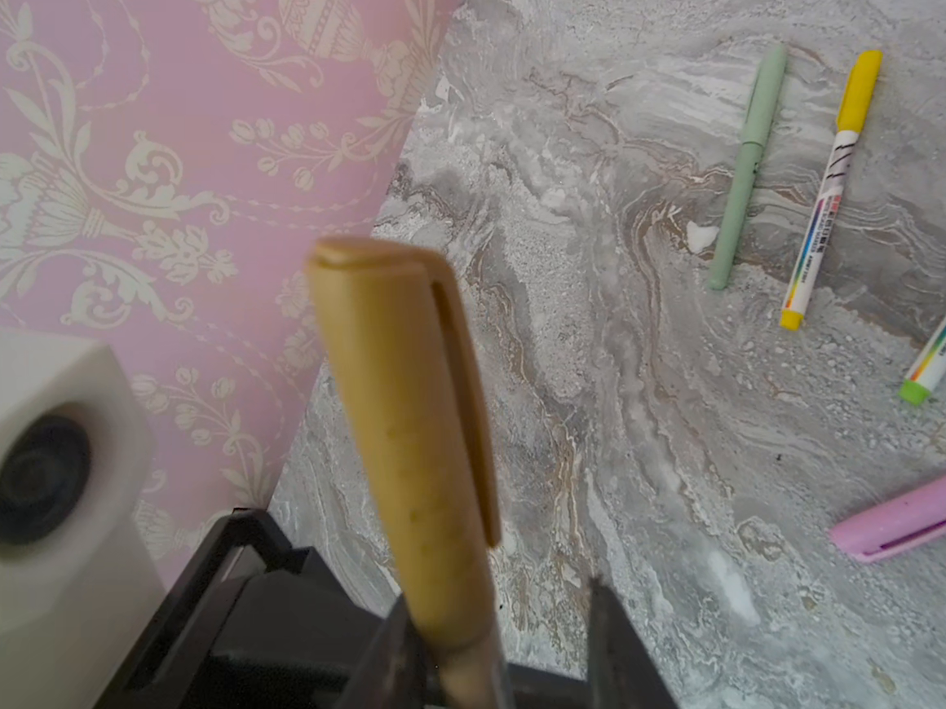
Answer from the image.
Operator: If the camera were level and pointing due south, would the pink pen cap located at [903, 523] be toward the west or east?
Robot: West
Operator: Should a rope on the pink pen cap located at [903, 523] be pulled leftwards to centre it in the frame?
Robot: Yes
